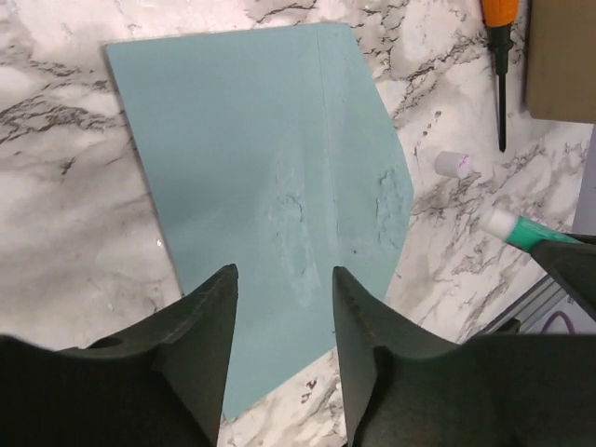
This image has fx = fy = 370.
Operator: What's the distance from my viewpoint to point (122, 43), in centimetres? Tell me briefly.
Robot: The distance from the camera to point (122, 43) is 14.8cm.
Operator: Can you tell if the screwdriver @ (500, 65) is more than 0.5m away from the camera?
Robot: no
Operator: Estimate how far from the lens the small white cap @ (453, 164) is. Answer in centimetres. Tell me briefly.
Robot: The small white cap @ (453, 164) is at a depth of 29.0cm.
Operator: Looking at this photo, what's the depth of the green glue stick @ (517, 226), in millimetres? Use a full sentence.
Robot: The z-distance from the camera to the green glue stick @ (517, 226) is 222mm.
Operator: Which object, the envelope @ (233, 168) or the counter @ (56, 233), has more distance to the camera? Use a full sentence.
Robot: From the camera's viewpoint, the farther of the envelope @ (233, 168) and the counter @ (56, 233) is the envelope.
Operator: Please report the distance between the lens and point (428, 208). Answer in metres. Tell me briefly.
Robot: Point (428, 208) appears at a camera distance of 0.314m.
